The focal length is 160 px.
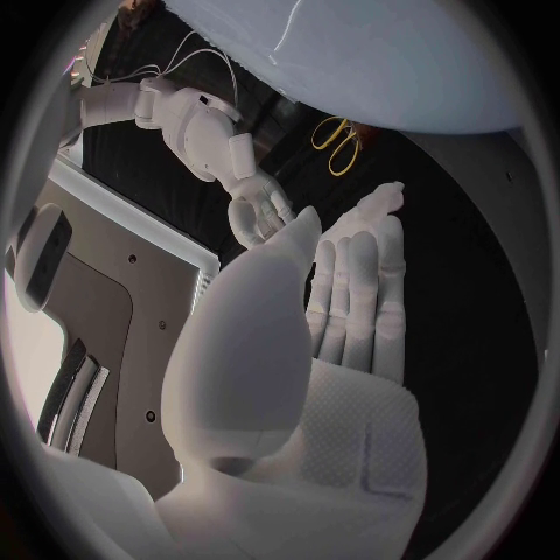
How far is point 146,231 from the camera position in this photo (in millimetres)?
1024

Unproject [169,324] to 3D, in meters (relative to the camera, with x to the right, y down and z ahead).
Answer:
(-0.859, 0.267, 1.023)

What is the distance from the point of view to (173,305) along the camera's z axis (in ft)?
3.55

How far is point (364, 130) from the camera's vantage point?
0.20 metres

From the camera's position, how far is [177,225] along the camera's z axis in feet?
4.01

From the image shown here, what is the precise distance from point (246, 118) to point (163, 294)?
3.812 ft

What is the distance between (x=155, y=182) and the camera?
0.89 meters

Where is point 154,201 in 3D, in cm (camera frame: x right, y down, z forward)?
(-105.5, -53.5, 100.1)

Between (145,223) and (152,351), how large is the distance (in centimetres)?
85.4

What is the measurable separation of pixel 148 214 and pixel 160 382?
1113 mm

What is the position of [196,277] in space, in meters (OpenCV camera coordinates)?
(-0.749, -0.032, 1.280)

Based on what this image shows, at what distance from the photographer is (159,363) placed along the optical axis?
891 mm

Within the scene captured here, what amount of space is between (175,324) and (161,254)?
48.2 cm

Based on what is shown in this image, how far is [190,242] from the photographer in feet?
4.31

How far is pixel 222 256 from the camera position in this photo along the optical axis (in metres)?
1.46

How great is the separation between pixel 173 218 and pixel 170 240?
6.22 inches

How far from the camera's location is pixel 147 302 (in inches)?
36.87
